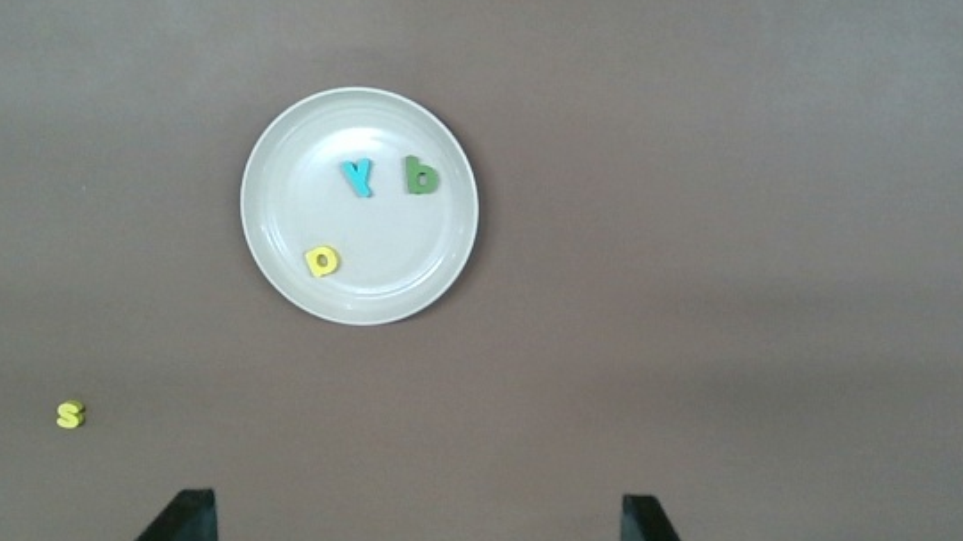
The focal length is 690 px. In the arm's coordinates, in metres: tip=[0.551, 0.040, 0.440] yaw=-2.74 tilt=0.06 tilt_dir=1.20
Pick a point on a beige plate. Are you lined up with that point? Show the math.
Beige plate: at (380, 298)
Going straight down, the gripper lands at: (472, 252)
Error right in the picture: about -0.082 m
Error up in the picture: about -0.041 m
Picture right, in the arm's axes = (cos(yaw), sin(yaw)) = (cos(-2.74), sin(-2.74)) = (-0.920, -0.391)
Picture up, in the arm's axes = (-sin(yaw), cos(yaw)) = (0.391, -0.920)
Move = error right * picture right + error up * picture up = -0.082 * (-0.920, -0.391) + (-0.041) * (0.391, -0.920) = (0.059, 0.070) m
New position = tip + move = (0.551, 0.040) + (0.059, 0.070) = (0.610, 0.110) m
Distance to move = sqrt(0.059^2 + 0.070^2) = 0.092 m
Lined up (within 0.02 m)? 0.092 >= 0.02, so no
